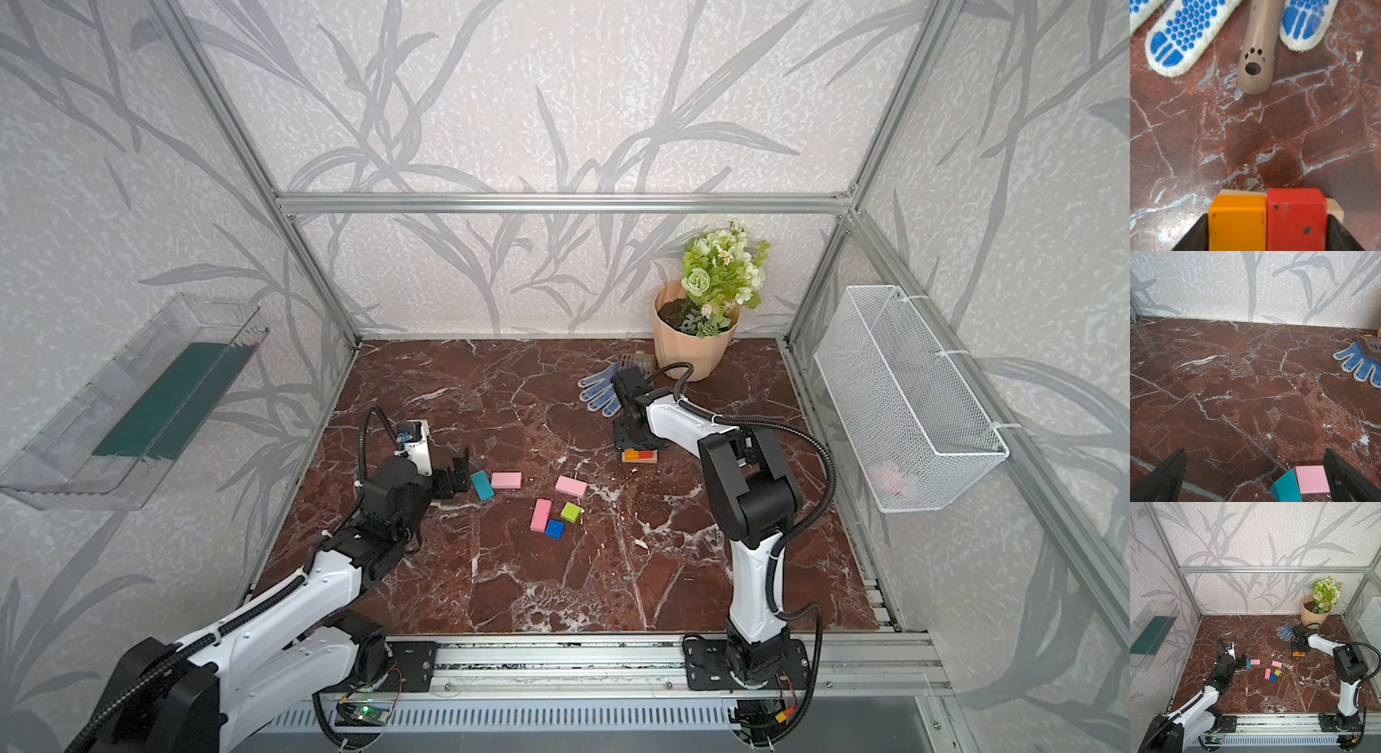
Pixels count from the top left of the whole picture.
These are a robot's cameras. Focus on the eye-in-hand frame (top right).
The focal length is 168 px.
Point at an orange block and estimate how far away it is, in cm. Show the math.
Location: (1237, 233)
Endpoints: (1208, 234), (1266, 234)
Apparent span = 1266 - 1208 = 58 px
Actual span ~ 2.8 cm
Distance = focal length * actual span / apparent span = 168 * 2.8 / 58 = 8.1 cm
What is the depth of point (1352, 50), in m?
0.104
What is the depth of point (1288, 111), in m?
0.107
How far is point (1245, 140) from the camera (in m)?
0.108
